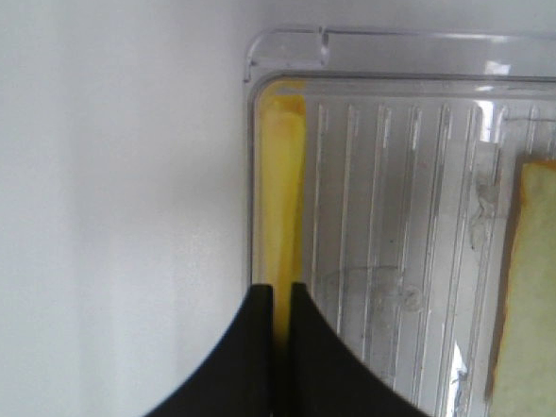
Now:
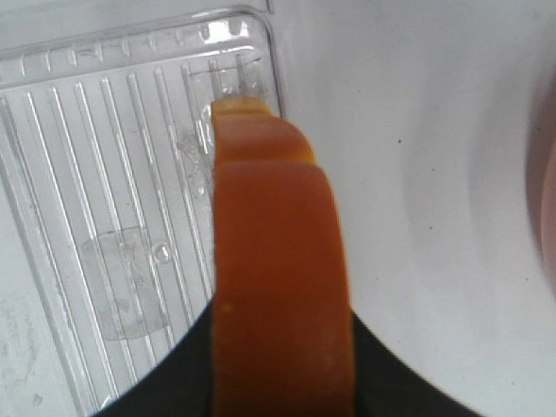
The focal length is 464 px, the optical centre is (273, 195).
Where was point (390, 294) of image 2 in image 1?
out of view
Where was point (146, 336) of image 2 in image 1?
hidden
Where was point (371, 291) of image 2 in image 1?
out of view
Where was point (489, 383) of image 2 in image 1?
out of view
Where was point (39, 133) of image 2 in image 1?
[323, 149]
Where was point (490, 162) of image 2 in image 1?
out of view
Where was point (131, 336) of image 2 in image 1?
hidden
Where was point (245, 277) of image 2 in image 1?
moved
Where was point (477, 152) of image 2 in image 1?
out of view
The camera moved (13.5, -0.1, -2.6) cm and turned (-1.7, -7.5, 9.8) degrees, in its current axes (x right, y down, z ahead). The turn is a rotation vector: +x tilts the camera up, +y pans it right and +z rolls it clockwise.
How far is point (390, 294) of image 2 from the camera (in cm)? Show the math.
Match in image 1: out of view, so can't triangulate
Depth by eye ≈ 20.8 cm
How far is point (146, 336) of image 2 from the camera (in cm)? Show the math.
Match in image 1: hidden, so can't triangulate
Depth by eye ≈ 21.7 cm
